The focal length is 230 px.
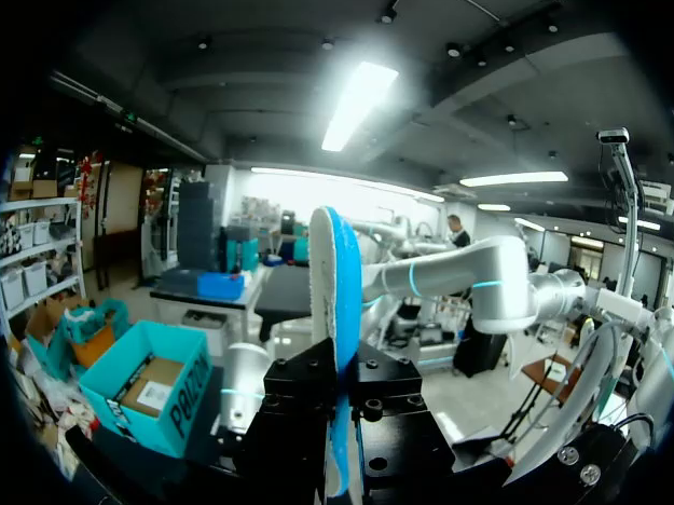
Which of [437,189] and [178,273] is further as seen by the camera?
[437,189]

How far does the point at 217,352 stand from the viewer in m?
1.448

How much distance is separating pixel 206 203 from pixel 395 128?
274.8 cm

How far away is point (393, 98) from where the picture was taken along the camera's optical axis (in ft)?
6.947

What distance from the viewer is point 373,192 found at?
5567 mm

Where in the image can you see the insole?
[338,274]

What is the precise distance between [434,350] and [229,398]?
1940 mm

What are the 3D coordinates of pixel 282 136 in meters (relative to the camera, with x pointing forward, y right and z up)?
(4.344, -1.184, 2.487)

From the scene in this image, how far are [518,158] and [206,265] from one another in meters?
4.254

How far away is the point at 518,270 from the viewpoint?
0.310 m

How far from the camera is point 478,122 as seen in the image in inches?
88.39

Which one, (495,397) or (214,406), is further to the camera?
(495,397)

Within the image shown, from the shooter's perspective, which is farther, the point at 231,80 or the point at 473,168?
the point at 473,168

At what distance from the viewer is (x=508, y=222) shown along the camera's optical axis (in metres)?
5.498

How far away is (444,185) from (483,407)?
4792 millimetres

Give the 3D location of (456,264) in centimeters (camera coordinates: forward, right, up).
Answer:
(40.4, 23.4, -2.3)

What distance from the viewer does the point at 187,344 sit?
59.7 centimetres

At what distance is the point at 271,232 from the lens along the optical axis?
532.7 cm
